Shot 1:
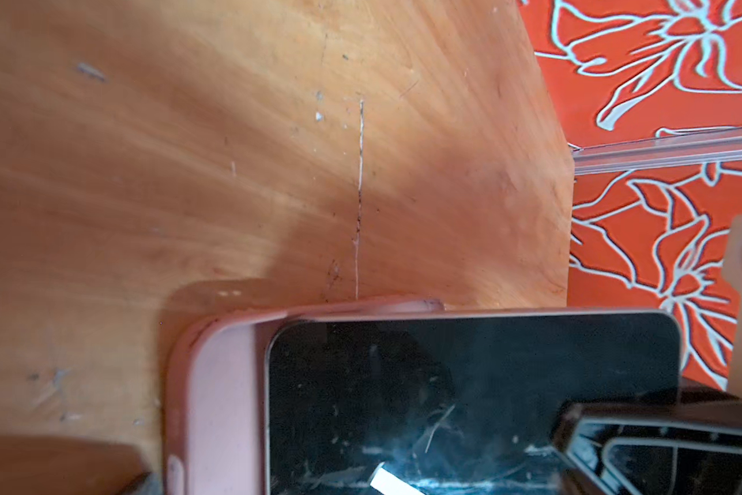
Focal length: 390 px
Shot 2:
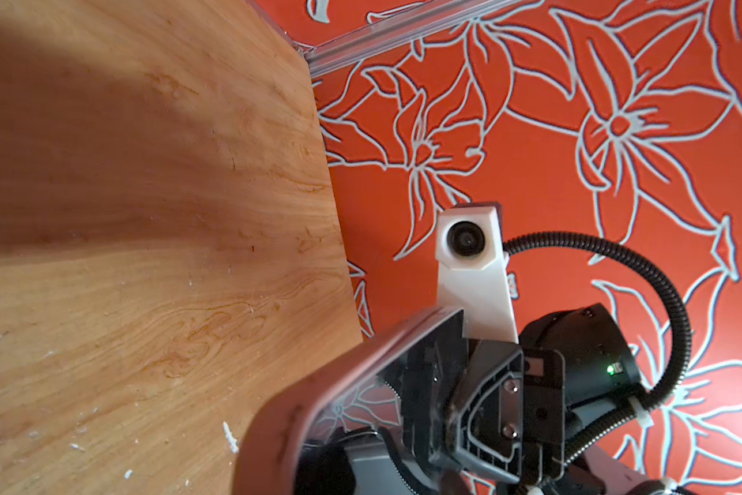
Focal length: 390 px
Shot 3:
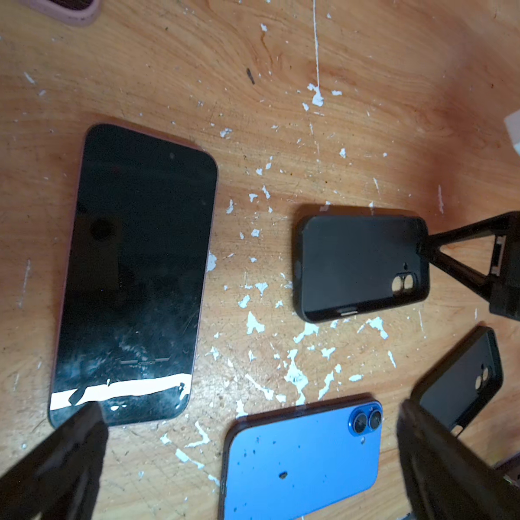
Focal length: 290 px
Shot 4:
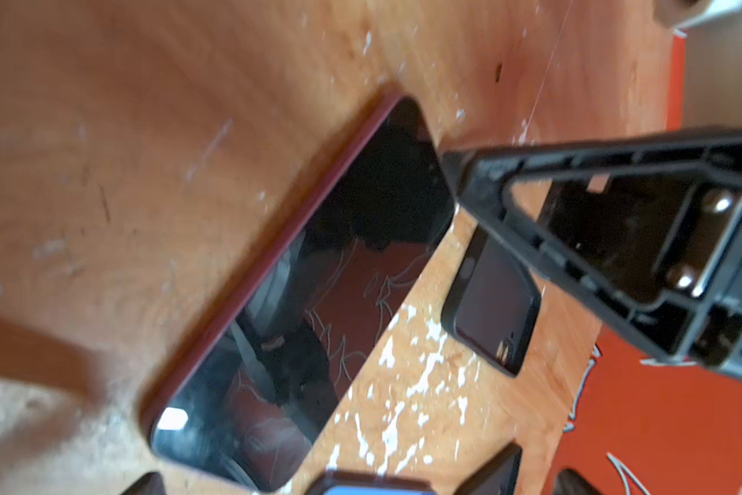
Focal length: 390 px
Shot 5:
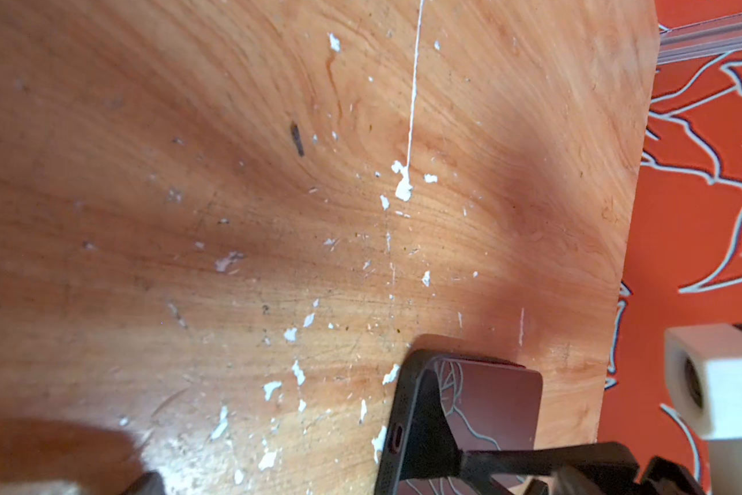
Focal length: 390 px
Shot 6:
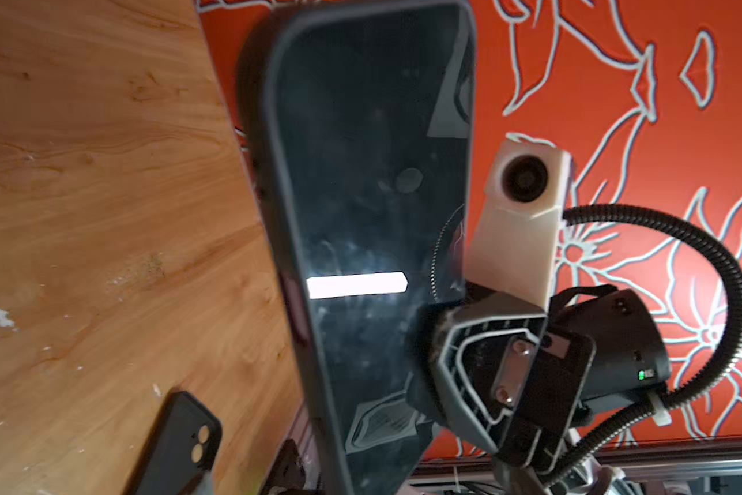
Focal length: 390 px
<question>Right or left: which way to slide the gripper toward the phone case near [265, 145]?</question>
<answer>Left</answer>
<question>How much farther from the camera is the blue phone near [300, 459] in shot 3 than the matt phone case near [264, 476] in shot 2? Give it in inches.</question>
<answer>5.8 inches</answer>
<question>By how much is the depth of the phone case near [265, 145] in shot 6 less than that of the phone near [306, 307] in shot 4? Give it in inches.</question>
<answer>3.1 inches</answer>
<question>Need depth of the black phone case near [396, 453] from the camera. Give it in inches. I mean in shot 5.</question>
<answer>6.7 inches</answer>
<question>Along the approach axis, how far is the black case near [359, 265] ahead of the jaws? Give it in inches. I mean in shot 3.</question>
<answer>5.8 inches</answer>
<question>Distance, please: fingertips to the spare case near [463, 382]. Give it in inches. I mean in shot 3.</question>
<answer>13.3 inches</answer>
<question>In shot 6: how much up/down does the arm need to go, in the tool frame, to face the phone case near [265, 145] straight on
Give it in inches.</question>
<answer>3.0 inches up</answer>
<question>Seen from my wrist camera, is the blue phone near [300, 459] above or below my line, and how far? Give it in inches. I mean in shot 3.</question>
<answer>5.4 inches down</answer>
